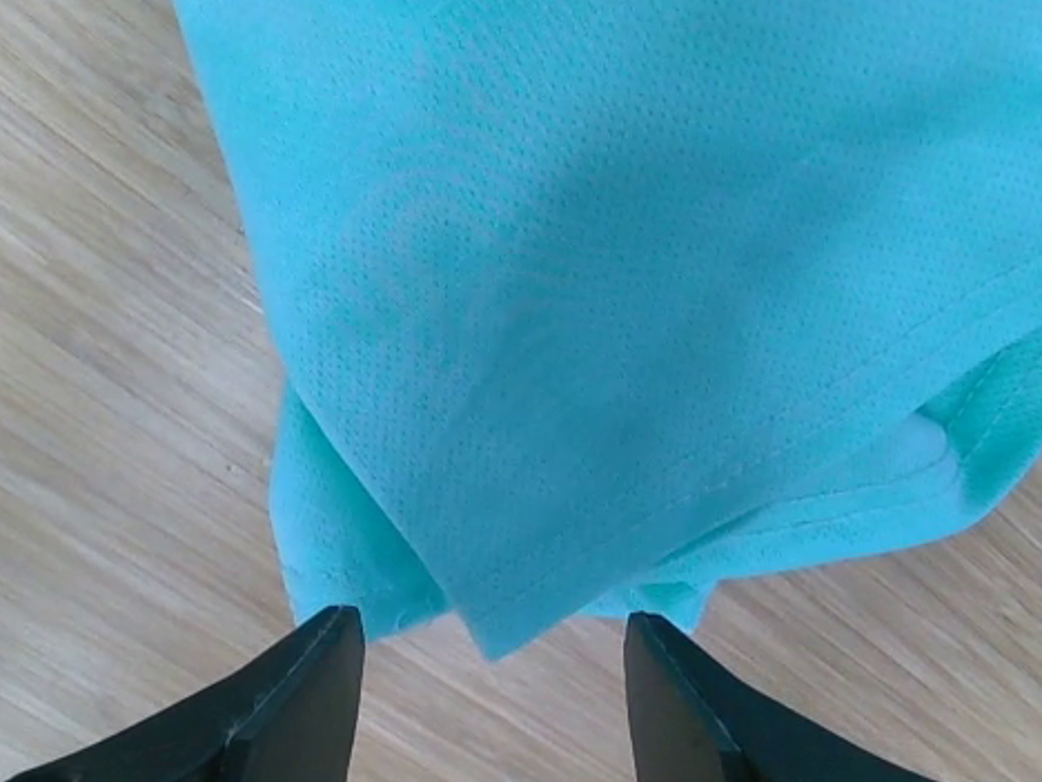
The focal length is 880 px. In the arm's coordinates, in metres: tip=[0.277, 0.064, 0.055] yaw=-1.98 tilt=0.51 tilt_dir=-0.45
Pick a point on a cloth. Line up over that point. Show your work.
Cloth: at (666, 292)
Spot straight below the gripper: (487, 595)
Error right in the image ~ 0.029 m
Error up in the image ~ 0.055 m
Image right, in the arm's axes = (cos(yaw), sin(yaw)) = (cos(-1.98), sin(-1.98)) = (-0.398, -0.917)
Image up, in the arm's axes = (-sin(yaw), cos(yaw)) = (0.917, -0.398)
Move = error right * image right + error up * image up = 0.029 * (-0.398, -0.917) + 0.055 * (0.917, -0.398) = (0.039, -0.048) m
Goal = tip + move = (0.277, 0.064) + (0.039, -0.048) = (0.316, 0.016) m
Distance to move = sqrt(0.039**2 + (-0.048)**2) = 0.062 m
Lined up before moving (within 0.02 m)? 0.062 >= 0.02, so no
